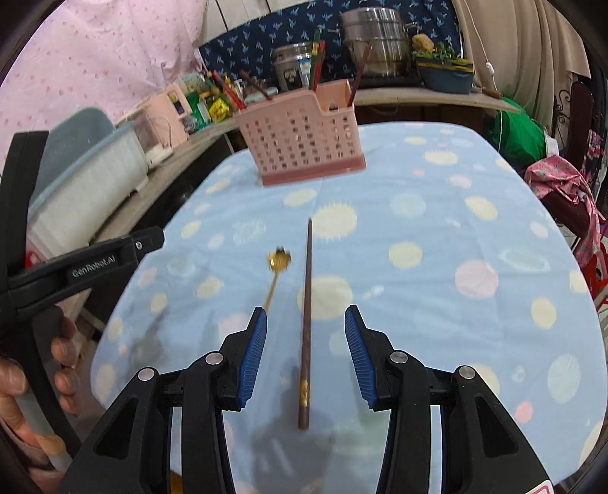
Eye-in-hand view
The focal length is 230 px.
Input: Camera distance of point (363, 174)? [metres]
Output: 0.346m
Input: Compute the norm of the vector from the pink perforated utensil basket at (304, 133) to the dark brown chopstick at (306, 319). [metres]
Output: 0.267m
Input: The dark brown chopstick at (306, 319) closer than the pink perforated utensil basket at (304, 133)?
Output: yes
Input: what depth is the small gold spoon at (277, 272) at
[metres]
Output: 0.261m
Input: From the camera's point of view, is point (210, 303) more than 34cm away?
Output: no
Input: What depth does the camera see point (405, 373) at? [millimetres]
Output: 68mm
